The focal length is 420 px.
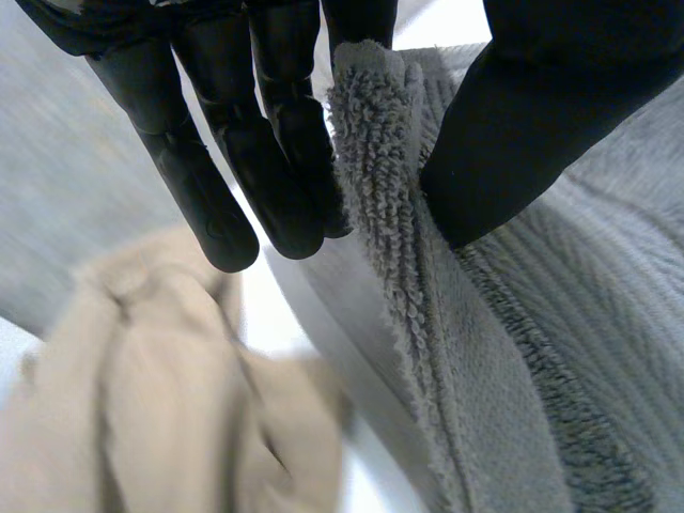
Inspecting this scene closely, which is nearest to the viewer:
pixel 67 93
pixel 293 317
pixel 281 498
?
pixel 281 498

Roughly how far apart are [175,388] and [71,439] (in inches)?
2.03

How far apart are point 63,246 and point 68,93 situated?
198 millimetres

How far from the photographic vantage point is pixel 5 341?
0.518 metres

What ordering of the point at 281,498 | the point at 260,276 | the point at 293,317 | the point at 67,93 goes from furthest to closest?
the point at 67,93 > the point at 260,276 > the point at 293,317 > the point at 281,498

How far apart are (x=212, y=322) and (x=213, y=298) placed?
0.041m

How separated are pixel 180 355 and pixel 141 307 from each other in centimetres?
14.0

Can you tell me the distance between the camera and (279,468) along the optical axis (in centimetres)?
19.8

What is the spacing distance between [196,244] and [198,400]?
0.195 meters

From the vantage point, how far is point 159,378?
23.3 centimetres

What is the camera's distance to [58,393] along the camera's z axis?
0.227 metres

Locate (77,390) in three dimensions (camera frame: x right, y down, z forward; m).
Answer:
(-0.145, 0.071, 0.227)

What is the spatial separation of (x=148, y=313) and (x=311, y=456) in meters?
0.194

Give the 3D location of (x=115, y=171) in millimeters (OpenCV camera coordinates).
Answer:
(-304, -119, 558)

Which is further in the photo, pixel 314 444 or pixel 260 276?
pixel 260 276

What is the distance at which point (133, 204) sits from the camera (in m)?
0.581

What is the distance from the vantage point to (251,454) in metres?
0.202

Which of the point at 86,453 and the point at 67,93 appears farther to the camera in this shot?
the point at 67,93

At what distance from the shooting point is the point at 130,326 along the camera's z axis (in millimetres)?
296

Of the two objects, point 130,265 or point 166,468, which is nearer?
point 166,468

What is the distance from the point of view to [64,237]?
1.839ft

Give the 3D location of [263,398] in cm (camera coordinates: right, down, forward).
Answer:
(-4.3, 7.4, 22.5)

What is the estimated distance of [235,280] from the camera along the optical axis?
1.215 feet
